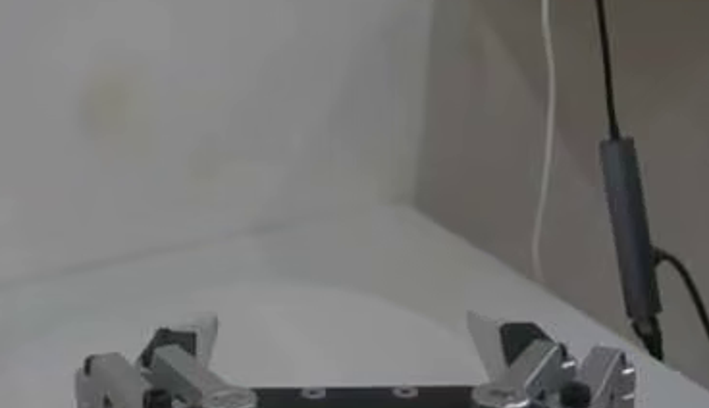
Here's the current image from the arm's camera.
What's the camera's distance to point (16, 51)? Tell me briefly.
Maybe 51.9 cm.

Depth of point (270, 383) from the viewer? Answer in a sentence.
I'd say 37.9 cm.

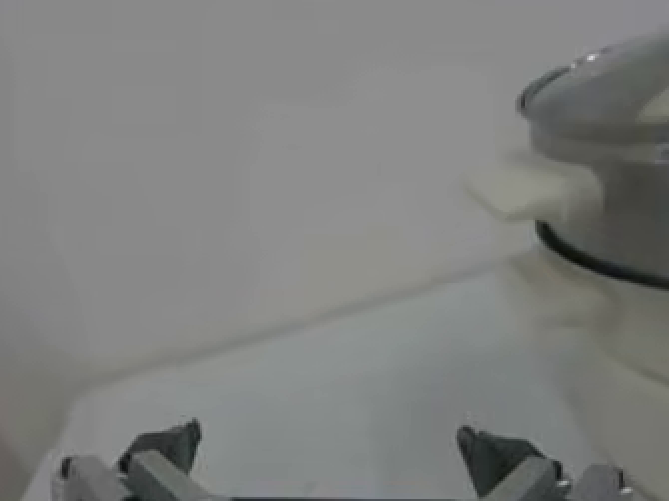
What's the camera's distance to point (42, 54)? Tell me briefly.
Maybe 61.9 cm.

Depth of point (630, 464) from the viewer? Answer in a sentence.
I'd say 36.4 cm.

